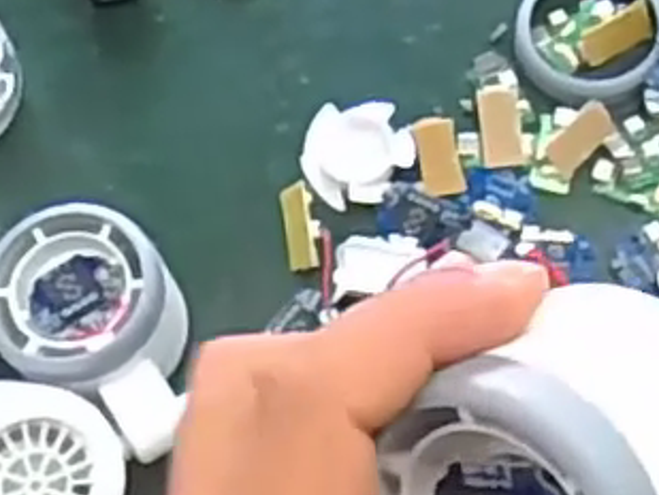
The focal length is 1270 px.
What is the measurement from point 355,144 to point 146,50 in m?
0.098

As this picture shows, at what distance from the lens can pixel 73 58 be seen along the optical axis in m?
0.507

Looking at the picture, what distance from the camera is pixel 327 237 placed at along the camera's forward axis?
0.456 metres

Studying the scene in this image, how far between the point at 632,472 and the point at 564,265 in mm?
259

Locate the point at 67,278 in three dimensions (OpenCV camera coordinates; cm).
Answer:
(-8.5, 1.0, 42.2)

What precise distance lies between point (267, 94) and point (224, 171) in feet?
0.117

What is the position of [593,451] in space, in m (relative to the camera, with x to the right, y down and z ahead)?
(0.042, 0.032, 0.198)

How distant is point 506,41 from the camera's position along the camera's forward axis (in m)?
0.487

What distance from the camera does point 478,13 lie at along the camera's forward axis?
49.4 cm

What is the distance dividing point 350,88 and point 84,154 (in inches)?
4.13

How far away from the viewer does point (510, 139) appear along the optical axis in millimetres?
472

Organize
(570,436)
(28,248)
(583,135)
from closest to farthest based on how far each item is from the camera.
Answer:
(570,436) < (28,248) < (583,135)

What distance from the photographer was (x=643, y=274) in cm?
44.6

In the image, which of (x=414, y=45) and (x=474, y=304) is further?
(x=414, y=45)

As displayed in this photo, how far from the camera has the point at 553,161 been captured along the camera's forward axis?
0.467 metres

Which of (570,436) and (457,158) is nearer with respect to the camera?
(570,436)

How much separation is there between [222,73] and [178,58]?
0.77 inches

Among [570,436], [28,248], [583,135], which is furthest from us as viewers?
[583,135]

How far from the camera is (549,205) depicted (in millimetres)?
462

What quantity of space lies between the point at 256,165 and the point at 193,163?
2.5cm

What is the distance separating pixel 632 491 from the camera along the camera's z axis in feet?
0.651

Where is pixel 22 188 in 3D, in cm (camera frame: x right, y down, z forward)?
(-11.6, -2.2, 49.1)

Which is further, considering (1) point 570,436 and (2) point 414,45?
(2) point 414,45
